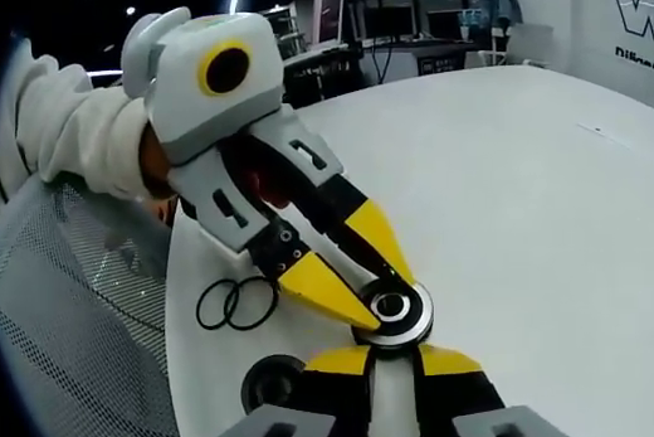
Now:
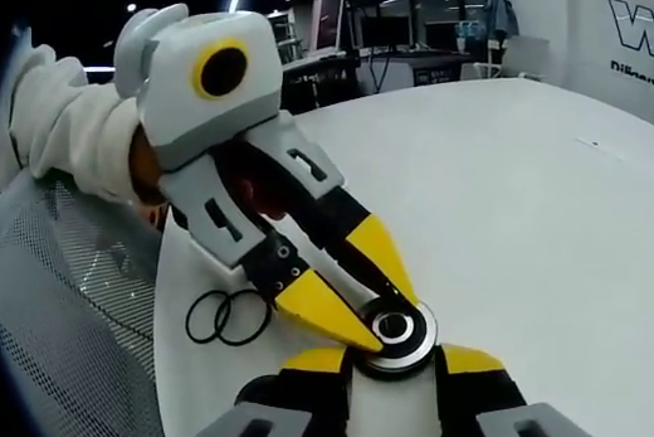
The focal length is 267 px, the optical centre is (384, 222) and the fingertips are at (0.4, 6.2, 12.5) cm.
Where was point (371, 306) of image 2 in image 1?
[370, 287]
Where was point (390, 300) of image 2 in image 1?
[388, 281]
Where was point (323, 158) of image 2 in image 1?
[324, 147]
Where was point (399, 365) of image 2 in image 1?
[395, 343]
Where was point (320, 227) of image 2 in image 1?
[321, 213]
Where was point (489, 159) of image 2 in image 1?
[491, 145]
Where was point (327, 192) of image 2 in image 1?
[327, 179]
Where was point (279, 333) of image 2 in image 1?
[286, 315]
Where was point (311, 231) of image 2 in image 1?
[312, 217]
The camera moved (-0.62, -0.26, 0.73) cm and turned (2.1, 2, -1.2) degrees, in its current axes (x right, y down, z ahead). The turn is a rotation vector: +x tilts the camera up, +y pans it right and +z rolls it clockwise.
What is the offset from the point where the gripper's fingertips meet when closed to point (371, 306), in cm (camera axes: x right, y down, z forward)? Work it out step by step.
In image 1: (370, 287)
Lens distortion: small
Corrected for the turn = (370, 287) rotated by (-2.1, -2, 1.2) degrees = (359, 297)
Shift in x = 359 − 371 = -12 px
Pixels from centre = 359 − 384 = -25 px
Depth = (focal length × move right − pixels from centre × move ahead) / shift = (267 × (-0.62) − (-25) × 0.73) / (-12) = (-165.54 − (-18.25)) / (-12) = -147.29 / (-12) = 12.3 cm
Right of the camera = (x − centre x) × depth / focal length = (371 − 384) × 12.3 / 267 = -0.6 cm
Down from the camera = (y − centre y) × depth / focal length = (306 − 222) × 12.3 / 267 = 3.9 cm
From the fingertips = (right, down, depth) − fingertips = (-0.6, 3.9, 12.3) − (0.4, 6.2, 12.5) = (-1.0, -2.3, -0.2) cm
Between the fingers? no
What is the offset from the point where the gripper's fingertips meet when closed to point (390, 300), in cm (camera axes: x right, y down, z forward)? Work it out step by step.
In image 1: (388, 281)
Lens distortion: small
Corrected for the turn = (388, 281) rotated by (-2.1, -2, 1.2) degrees = (377, 291)
Shift in x = 377 − 390 = -13 px
Pixels from centre = 377 − 384 = -7 px
Depth = (focal length × move right − pixels from centre × move ahead) / shift = (267 × (-0.62) − (-7) × 0.73) / (-13) = (-165.54 − (-5.11)) / (-13) = -160.43 / (-13) = 12.3 cm
Right of the camera = (x − centre x) × depth / focal length = (390 − 384) × 12.3 / 267 = 0.3 cm
Down from the camera = (y − centre y) × depth / focal length = (300 − 222) × 12.3 / 267 = 3.6 cm
From the fingertips = (right, down, depth) − fingertips = (0.3, 3.6, 12.3) − (0.4, 6.2, 12.5) = (-0.1, -2.6, -0.2) cm
Between the fingers? no
